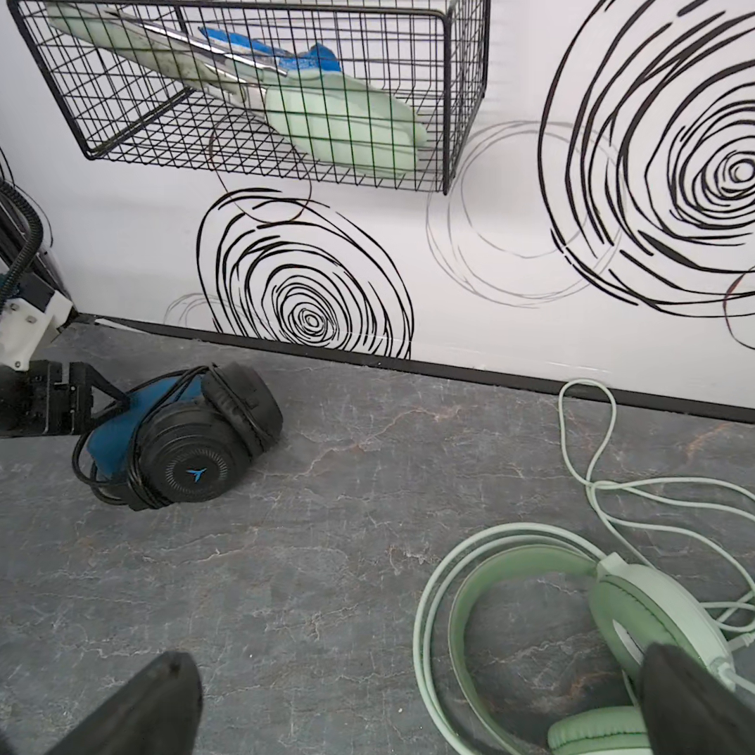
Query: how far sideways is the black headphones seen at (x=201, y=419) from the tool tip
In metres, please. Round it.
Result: Estimate: 0.21 metres to the left.
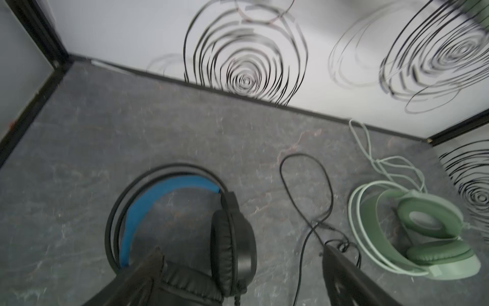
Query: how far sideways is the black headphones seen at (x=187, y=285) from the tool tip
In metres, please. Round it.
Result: Estimate: 0.06 metres to the left.
